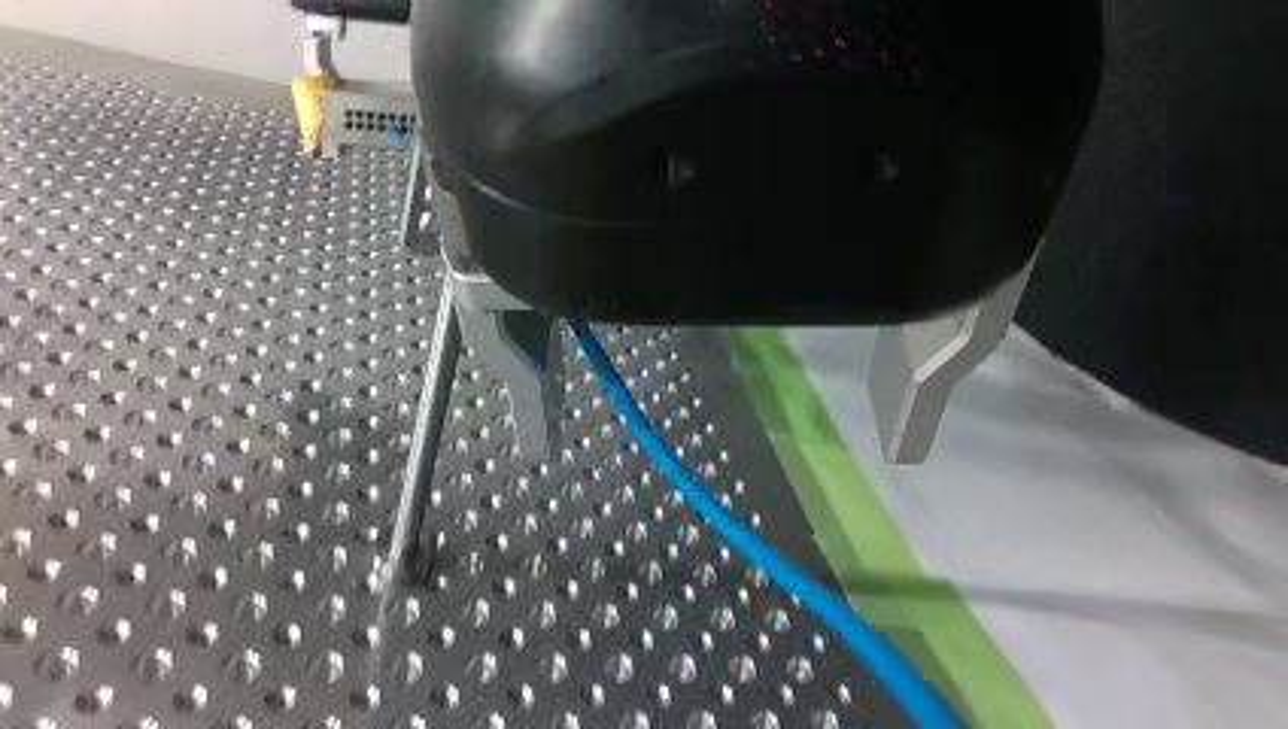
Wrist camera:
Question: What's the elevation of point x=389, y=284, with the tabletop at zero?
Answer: Its height is 0.0 in.

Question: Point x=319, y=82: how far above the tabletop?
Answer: It's 3.6 in up.

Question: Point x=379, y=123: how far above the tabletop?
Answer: Its height is 3.3 in.

